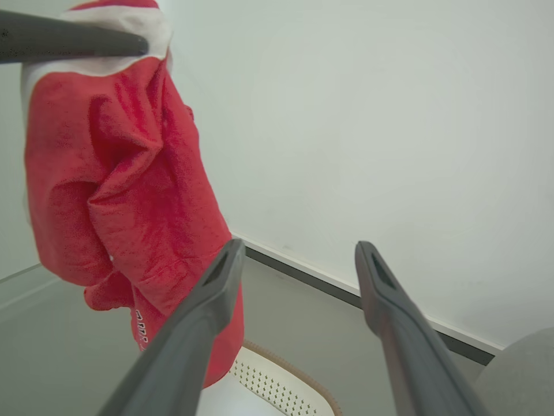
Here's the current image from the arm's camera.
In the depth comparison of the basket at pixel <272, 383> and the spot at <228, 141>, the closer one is the basket at pixel <272, 383>.
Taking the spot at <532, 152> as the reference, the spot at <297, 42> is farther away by 21.2 centimetres.
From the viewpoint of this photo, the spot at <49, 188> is 14.8 centimetres away.
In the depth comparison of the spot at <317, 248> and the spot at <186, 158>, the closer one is the spot at <186, 158>.
